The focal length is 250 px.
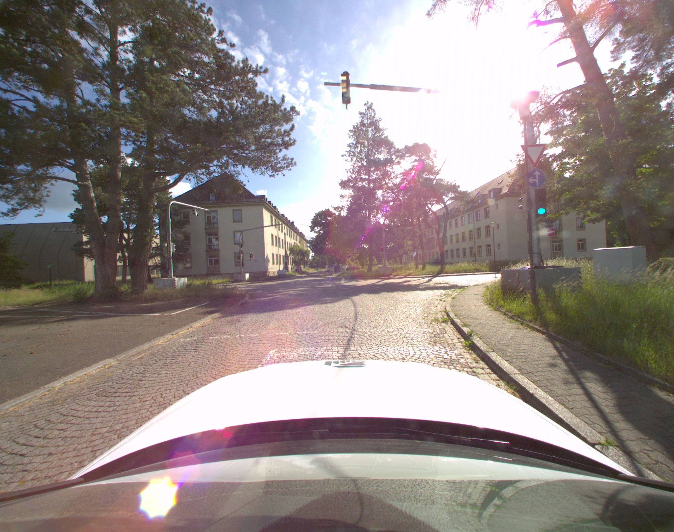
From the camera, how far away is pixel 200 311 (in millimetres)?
9417

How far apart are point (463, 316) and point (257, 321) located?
565cm

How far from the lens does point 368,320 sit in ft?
22.2

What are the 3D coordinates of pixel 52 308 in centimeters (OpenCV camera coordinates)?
(-1235, 184, 1077)

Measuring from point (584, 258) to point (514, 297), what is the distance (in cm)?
574

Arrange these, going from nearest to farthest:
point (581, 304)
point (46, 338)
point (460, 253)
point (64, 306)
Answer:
point (581, 304) < point (46, 338) < point (64, 306) < point (460, 253)

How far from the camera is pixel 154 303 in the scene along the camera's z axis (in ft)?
38.1

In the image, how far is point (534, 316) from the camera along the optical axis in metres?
5.43

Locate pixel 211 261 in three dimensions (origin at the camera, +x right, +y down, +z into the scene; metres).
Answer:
(-21.90, -0.43, 42.30)

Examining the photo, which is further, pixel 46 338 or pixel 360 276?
pixel 360 276

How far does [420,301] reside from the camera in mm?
9798

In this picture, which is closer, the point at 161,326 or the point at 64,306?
the point at 161,326

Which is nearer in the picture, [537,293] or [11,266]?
[537,293]

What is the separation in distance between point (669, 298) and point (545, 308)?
5.69 ft

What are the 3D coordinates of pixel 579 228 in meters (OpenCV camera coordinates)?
(39.54, -5.90, 41.89)

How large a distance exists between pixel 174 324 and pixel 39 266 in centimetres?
5367

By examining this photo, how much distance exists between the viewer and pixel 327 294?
43.6ft

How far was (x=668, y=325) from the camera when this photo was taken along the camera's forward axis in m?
3.34

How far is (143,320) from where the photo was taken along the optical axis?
790 centimetres

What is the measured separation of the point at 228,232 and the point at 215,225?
5.93m

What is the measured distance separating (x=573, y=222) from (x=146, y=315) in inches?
2232

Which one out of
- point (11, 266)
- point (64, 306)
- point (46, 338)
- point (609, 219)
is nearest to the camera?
point (46, 338)

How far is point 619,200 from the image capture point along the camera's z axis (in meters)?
8.57
